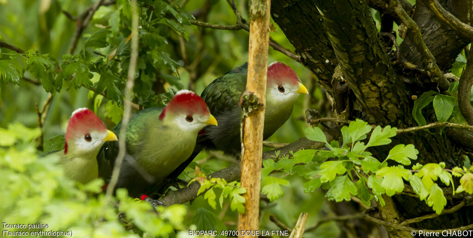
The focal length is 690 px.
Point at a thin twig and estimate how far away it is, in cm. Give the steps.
Location: (246, 28)
Opposite edges: (191, 19), (299, 56)
Span in the image = sqrt((299 - 191)^2 + (56 - 19)^2) = 114 px
Actual span ≈ 18.5 cm
Distance = focal length * actual span / span in the image = 690 * 18.5 / 114 = 112.0 cm
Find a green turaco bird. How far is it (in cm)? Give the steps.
Location: (232, 111)
Opposite edges: (168, 177), (295, 72)
Span in the image = sqrt((295 - 168)^2 + (177 - 72)^2) = 165 px
Actual span ≈ 27.4 cm
Distance = focal length * actual span / span in the image = 690 * 27.4 / 165 = 114.6 cm
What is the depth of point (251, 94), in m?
0.822
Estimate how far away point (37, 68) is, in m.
1.015
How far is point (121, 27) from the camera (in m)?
1.267
